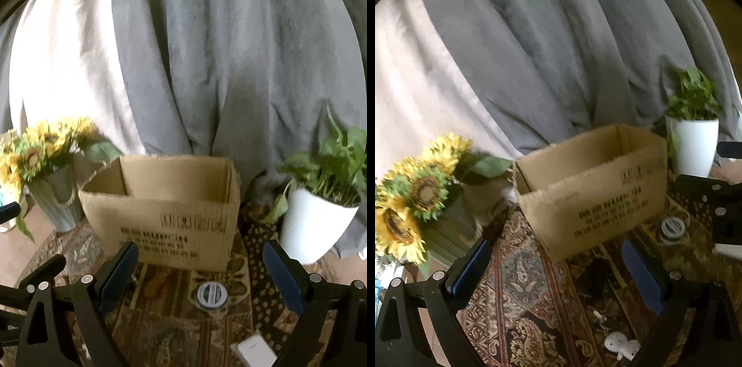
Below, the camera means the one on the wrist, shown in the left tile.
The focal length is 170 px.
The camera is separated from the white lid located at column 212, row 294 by 8.5 inches.
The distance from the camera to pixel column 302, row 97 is 9.6 inches.
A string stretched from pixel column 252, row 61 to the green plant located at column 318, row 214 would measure 10.2 inches.
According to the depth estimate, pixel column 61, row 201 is 12.4 inches from the camera.
